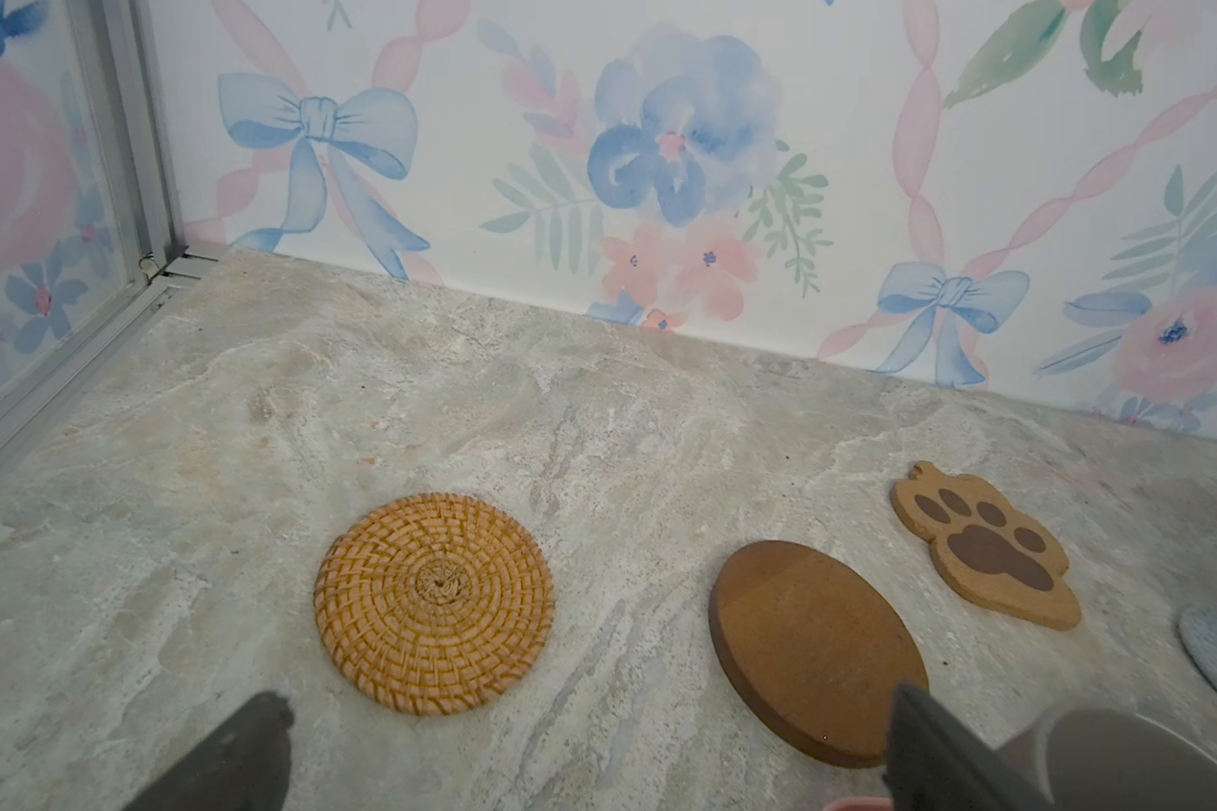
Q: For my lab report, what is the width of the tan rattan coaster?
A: That'd be about 10.4 centimetres.
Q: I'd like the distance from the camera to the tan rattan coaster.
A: Approximately 26.9 centimetres.
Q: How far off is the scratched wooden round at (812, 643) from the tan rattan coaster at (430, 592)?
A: That's roughly 18.6 centimetres.
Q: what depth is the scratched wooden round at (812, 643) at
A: Somewhere near 28.7 centimetres.
